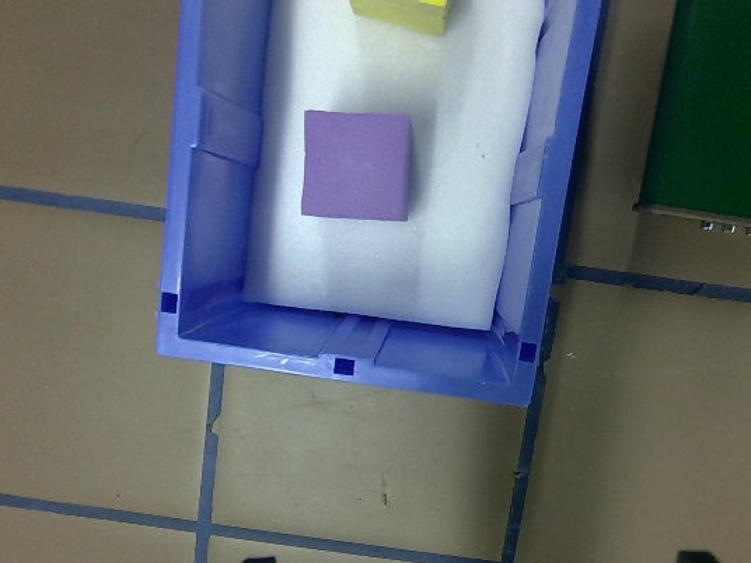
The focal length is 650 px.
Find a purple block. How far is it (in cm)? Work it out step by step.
Pixel: (357, 164)
Edge pixels: (304, 164), (410, 168)
Span in the image = sqrt((410 - 304)**2 + (168 - 164)**2) = 106 px
Actual span ~ 6.0 cm
Distance = focal length * actual span / span in the image = 650 * 6.0 / 106 = 36.8 cm
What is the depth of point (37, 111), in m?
0.455
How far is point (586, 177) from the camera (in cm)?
45.3
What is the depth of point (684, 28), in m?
0.373
